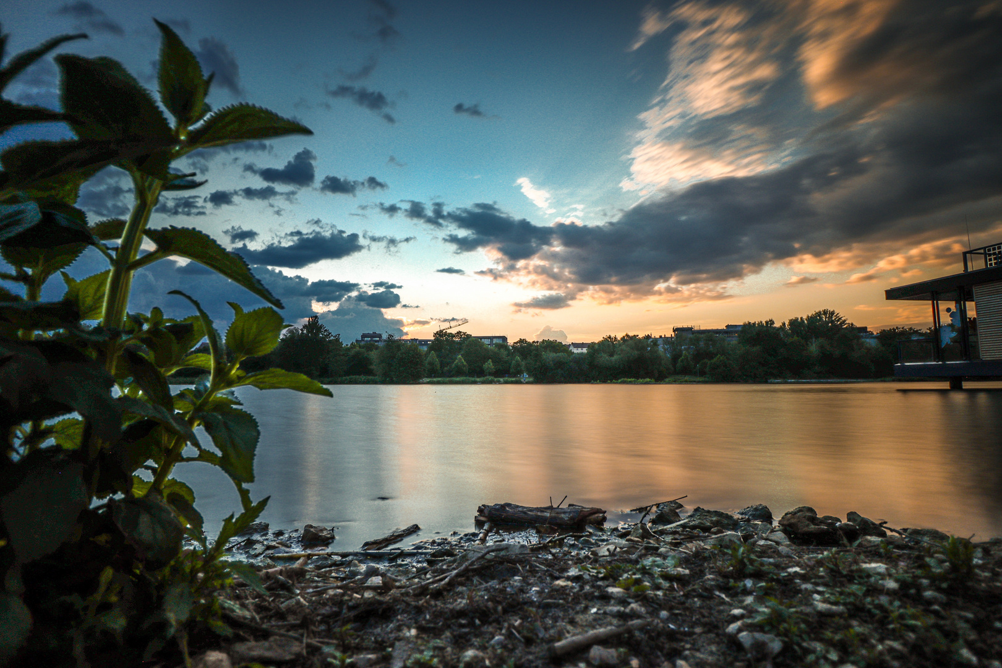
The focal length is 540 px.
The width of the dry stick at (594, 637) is 0.02m.
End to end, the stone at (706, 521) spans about 0.22m.
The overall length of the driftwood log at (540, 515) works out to 0.41m.
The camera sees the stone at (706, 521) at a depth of 1.65m.
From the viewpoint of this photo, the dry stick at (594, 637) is 0.82m away.
